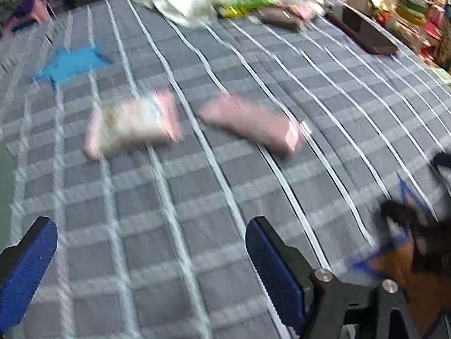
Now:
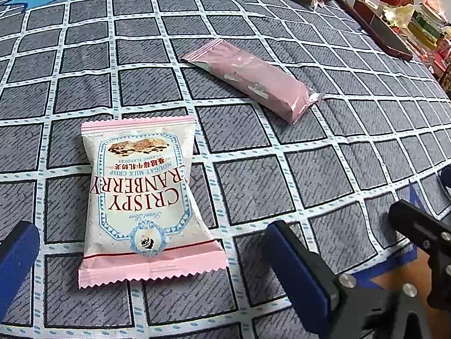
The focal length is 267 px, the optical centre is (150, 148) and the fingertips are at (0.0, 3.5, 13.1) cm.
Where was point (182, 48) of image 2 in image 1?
[196, 106]
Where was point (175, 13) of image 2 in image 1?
[184, 71]
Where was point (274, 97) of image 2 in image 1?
[273, 140]
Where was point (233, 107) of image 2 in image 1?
[245, 153]
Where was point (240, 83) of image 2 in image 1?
[246, 130]
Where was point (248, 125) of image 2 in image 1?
[258, 166]
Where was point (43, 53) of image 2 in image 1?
[83, 127]
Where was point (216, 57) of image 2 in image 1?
[225, 110]
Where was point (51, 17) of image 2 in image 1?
[79, 89]
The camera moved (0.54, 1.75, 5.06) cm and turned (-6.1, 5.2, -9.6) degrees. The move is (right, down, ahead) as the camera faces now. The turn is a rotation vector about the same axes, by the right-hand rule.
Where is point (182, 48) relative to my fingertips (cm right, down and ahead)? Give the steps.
Same point in image 1: (196, 106)
Lens distortion: too large to triangulate
Depth: about 18.9 cm
Right of the camera: about 2.4 cm
Down from the camera: about -7.5 cm
Offset = (right, down, depth) - fingertips = (2.4, -7.5, 18.9) - (0.0, 3.5, 13.1) = (2.4, -11.0, 5.8) cm
Would the fingertips close on that exact spot? no
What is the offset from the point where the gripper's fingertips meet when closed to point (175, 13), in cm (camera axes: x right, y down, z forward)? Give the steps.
Same point in image 1: (184, 71)
Lens distortion: too large to triangulate
Depth: about 22.2 cm
Right of the camera: about 2.3 cm
Down from the camera: about -12.4 cm
Offset = (right, down, depth) - fingertips = (2.3, -12.4, 22.2) - (0.0, 3.5, 13.1) = (2.3, -15.9, 9.1) cm
Would the fingertips close on that exact spot? no
